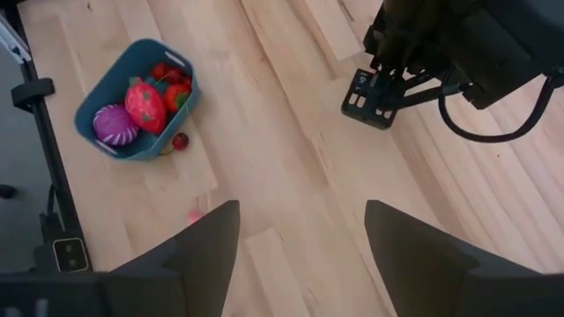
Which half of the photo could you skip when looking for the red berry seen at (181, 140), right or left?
Right.

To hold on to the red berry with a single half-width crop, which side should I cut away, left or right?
Right.

